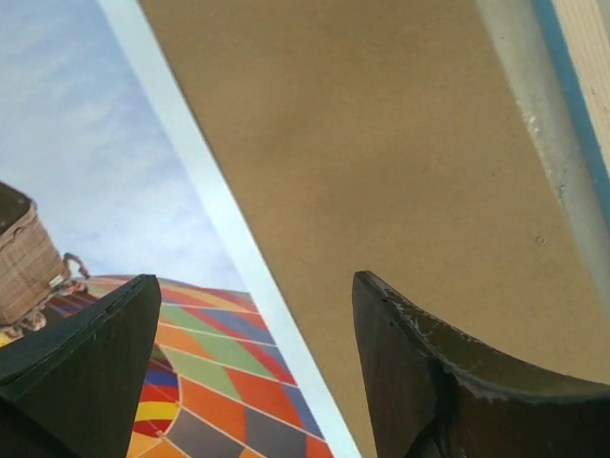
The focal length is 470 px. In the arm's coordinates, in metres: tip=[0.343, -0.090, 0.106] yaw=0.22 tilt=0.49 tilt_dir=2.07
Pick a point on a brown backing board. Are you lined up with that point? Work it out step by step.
Brown backing board: at (322, 37)
Where the gripper would land: (290, 189)
Gap right in the image ~ 0.013 m
Gap up in the image ~ 0.071 m
Image right, in the arm's axes = (cos(yaw), sin(yaw)) = (cos(0.22), sin(0.22)) = (0.976, 0.218)
Image up, in the arm's axes = (-sin(yaw), cos(yaw)) = (-0.218, 0.976)
Move = gap right * image right + gap up * image up = 0.013 * (0.976, 0.218) + 0.071 * (-0.218, 0.976) = (-0.003, 0.072) m
New position = tip + move = (0.343, -0.090) + (-0.003, 0.072) = (0.340, -0.018) m
Distance to move = sqrt((-0.003)**2 + 0.072**2) = 0.072 m
Lined up (within 0.02 m)? 0.072 >= 0.02, so no
